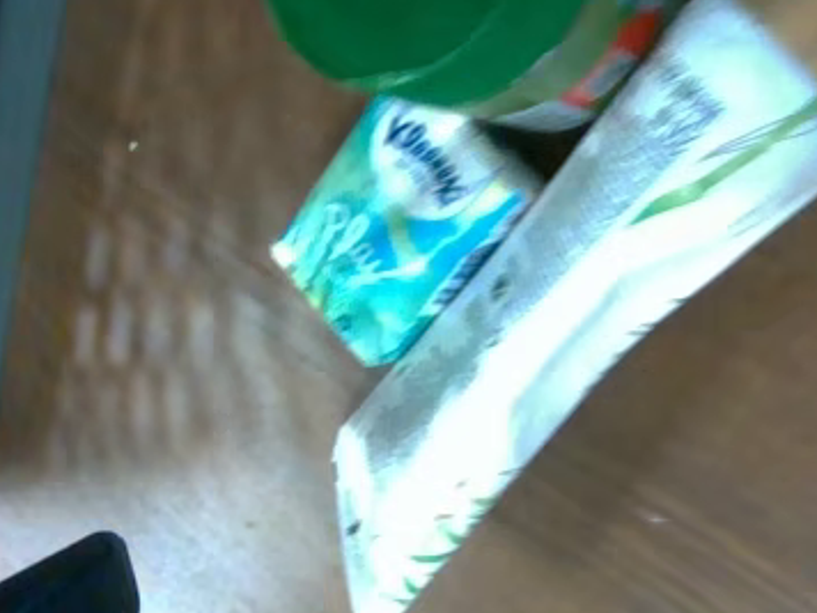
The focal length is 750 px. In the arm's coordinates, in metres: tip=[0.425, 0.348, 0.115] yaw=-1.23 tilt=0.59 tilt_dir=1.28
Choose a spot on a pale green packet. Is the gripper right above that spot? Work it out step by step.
Pale green packet: at (423, 194)
Going straight down, the gripper lands at: (715, 401)
Offset right in the picture ≈ -0.071 m
Offset up in the picture ≈ 0.055 m
Picture right, in the arm's axes = (cos(yaw), sin(yaw)) = (cos(-1.23), sin(-1.23)) = (0.334, -0.942)
Picture up, in the arm's axes = (-sin(yaw), cos(yaw)) = (0.942, 0.334)
Move = offset right · picture right + offset up · picture up = -0.071 · (0.334, -0.942) + 0.055 · (0.942, 0.334) = (0.028, 0.085) m
Target = tip + move = (0.425, 0.348) + (0.028, 0.085) = (0.453, 0.433) m
Distance to move = √(0.028² + 0.085²) = 0.089 m
Lined up (within 0.02 m)? 0.089 ≥ 0.02, so no
